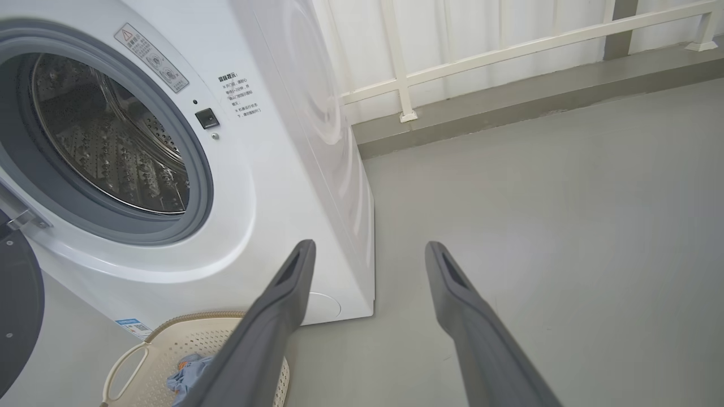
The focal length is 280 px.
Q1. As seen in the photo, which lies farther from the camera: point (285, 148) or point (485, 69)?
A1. point (485, 69)

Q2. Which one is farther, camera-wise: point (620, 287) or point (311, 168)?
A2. point (620, 287)

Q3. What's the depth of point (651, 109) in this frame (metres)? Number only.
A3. 0.833

